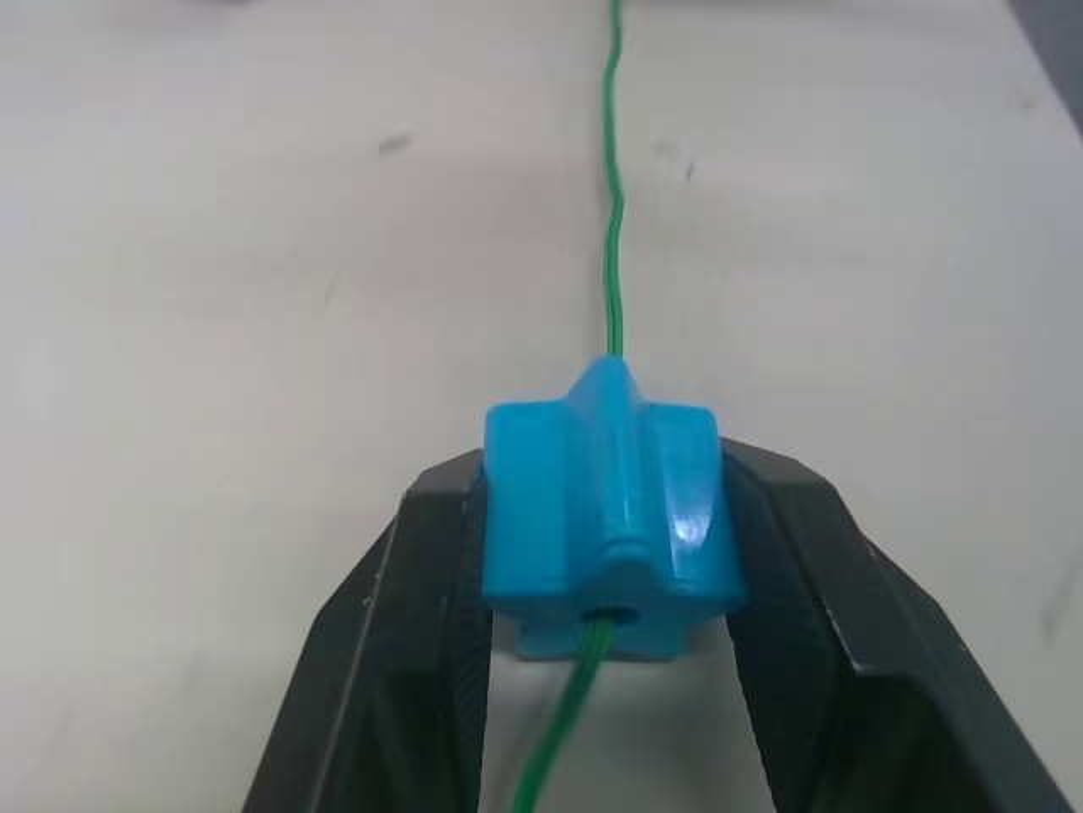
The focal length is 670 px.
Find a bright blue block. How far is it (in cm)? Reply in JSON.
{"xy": [606, 500], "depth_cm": 7.5}
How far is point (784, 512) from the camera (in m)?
0.07
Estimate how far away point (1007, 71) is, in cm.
18.4
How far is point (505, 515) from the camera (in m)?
0.08
